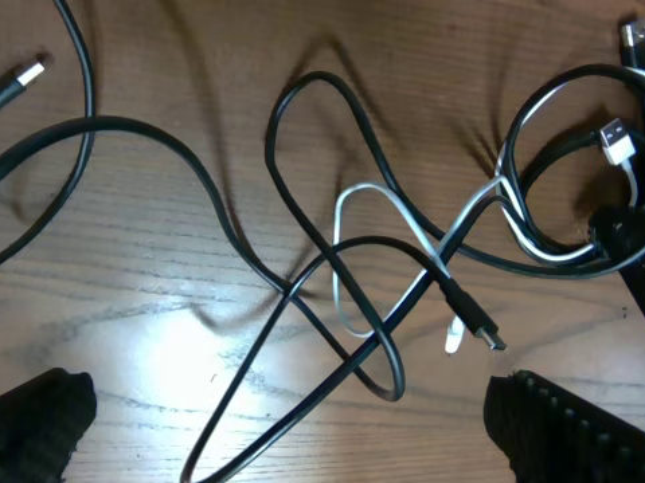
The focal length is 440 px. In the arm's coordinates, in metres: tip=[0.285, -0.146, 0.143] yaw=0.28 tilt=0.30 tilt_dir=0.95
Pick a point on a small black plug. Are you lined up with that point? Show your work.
Small black plug: at (10, 83)
Where the gripper would land: (225, 230)
Error right in the image ≈ -0.095 m
Error up in the image ≈ 0.073 m
Image right, in the arm's axes = (cos(yaw), sin(yaw)) = (cos(0.28), sin(0.28)) = (0.961, 0.276)
Image up, in the arm's axes = (-sin(yaw), cos(yaw)) = (-0.276, 0.961)
Move = error right × image right + error up × image up = -0.095 × (0.961, 0.276) + 0.073 × (-0.276, 0.961) = (-0.111, 0.044) m
New position = tip + move = (0.285, -0.146) + (-0.111, 0.044) = (0.174, -0.102) m
Length of the move = √((-0.111)² + 0.044²) = 0.119 m
Lined up (within 0.02 m)? 0.119 ≥ 0.02, so no
